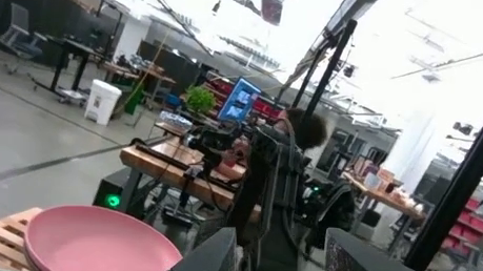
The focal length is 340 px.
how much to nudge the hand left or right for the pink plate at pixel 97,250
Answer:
From here, 22.3 centimeters to the left.
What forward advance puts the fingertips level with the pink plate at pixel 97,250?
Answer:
Around 29.9 centimeters to go.
